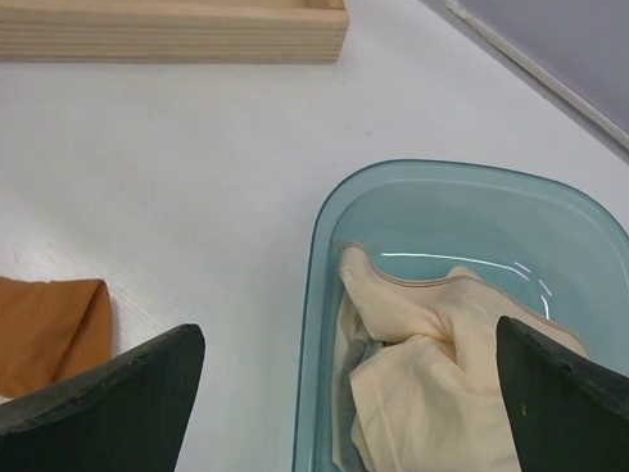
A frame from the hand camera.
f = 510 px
Prompt: Forward gap along the gripper's axis between gripper tips and the shallow wooden tray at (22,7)? No need to be exact.
Response: The fingertips would come level with the shallow wooden tray after a forward move of 30 cm.

Prompt: How deep is the white cloth at (430,432) relative to the fingertips, in the gripper's pointing direction? No need to be exact.
Response: The white cloth at (430,432) lies ahead of the gripper tips, along the gripper axis, by 4 cm.

Prompt: Determine if the white cloth at (430,432) is positioned left of the end effector.
Response: No.

Prompt: Is the target, the shallow wooden tray, left or right of where the fingers are?
Response: The shallow wooden tray lies to the gripper's left.

